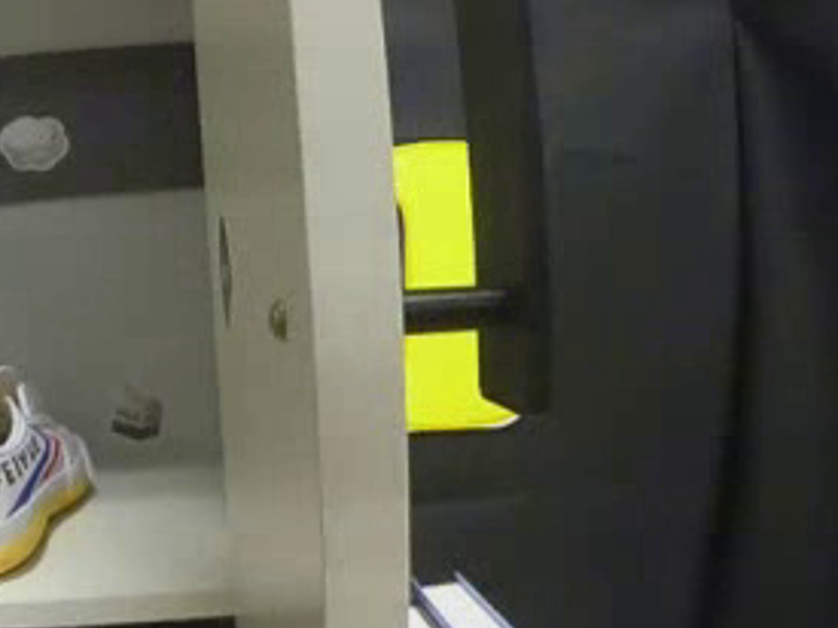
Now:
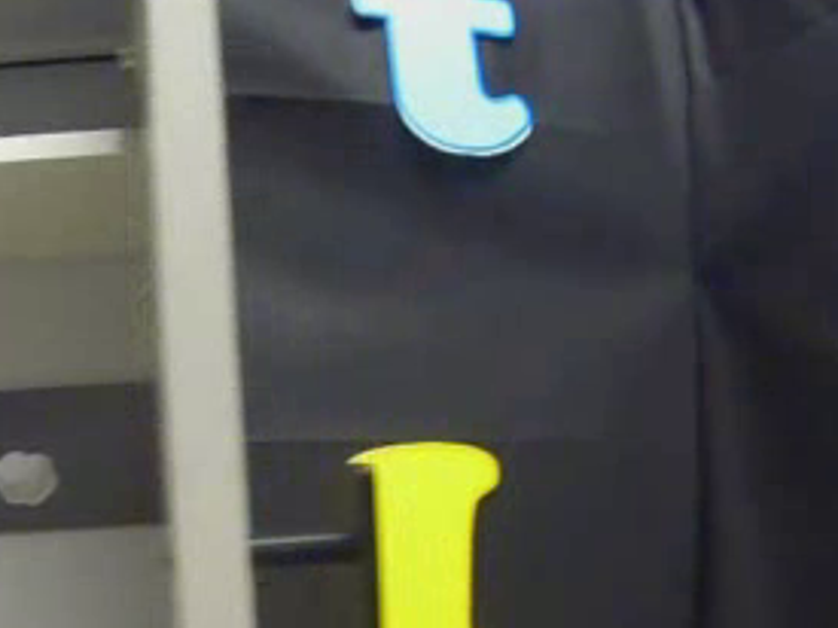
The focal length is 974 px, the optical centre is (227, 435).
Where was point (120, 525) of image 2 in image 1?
[140, 191]
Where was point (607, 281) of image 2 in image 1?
[642, 8]
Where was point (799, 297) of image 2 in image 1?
out of view
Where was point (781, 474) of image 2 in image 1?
[825, 207]
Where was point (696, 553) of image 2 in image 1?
[734, 292]
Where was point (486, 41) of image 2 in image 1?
out of view
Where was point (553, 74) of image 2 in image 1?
out of view
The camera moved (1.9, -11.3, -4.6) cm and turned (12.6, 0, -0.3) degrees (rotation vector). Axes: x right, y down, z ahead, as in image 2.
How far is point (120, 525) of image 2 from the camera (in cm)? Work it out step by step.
In image 1: (140, 191)
Lens distortion: too large to triangulate
Depth ≈ 73.3 cm
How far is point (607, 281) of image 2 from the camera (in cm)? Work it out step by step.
In image 1: (642, 8)
Lens distortion: too large to triangulate
Depth ≈ 99.8 cm
